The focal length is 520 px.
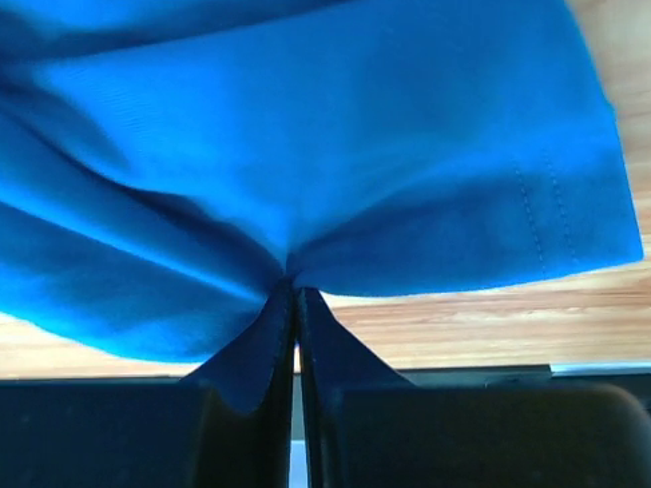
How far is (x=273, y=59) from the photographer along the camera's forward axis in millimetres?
93

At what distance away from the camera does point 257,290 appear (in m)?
0.145

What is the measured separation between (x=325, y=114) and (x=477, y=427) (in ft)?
0.256

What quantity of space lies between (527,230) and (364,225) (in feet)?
0.127

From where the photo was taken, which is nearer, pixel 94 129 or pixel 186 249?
pixel 94 129

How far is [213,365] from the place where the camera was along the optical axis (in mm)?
84

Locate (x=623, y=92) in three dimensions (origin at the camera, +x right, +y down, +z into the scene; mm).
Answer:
(57, -29, 99)

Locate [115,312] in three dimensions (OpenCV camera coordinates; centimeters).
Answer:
(-6.3, 2.1, 15.4)

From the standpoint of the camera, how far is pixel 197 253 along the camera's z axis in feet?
0.446

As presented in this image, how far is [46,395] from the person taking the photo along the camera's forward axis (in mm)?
33

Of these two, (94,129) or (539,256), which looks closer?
(94,129)

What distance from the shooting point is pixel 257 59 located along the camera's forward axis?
0.304 ft

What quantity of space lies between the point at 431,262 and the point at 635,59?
0.063 meters

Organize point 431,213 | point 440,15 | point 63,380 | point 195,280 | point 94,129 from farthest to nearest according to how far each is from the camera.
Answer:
point 63,380
point 195,280
point 431,213
point 94,129
point 440,15

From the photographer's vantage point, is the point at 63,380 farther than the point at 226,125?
Yes

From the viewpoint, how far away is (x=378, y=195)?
122mm

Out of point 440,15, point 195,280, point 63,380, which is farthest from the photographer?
point 63,380

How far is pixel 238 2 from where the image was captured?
0.086 metres

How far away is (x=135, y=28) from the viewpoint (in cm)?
9.1

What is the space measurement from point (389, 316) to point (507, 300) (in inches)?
1.59

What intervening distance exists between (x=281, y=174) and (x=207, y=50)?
32 mm

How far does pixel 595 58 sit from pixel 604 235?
49 mm

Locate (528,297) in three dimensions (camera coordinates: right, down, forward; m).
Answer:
(0.067, 0.017, 0.175)
